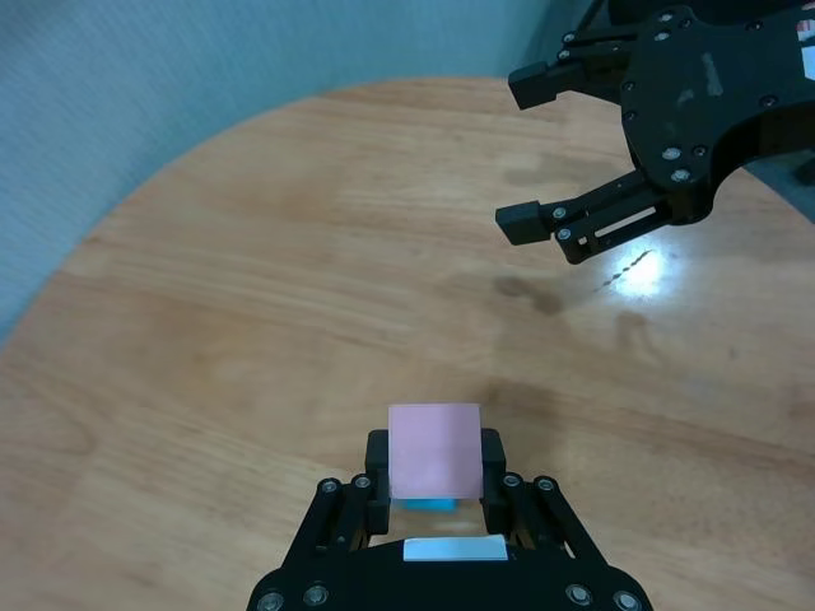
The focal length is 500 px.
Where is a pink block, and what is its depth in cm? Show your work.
Location: (434, 444)
Edge pixels: (435, 404), (435, 498)
Span in pixels = 498 - 404 = 94 px
Real span ≈ 3.0 cm
Depth = focal length × real span / span in pixels = 500 × 3.0 / 94 = 16.0 cm
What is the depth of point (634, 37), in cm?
20.9
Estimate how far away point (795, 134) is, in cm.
17.0
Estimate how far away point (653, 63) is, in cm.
19.3
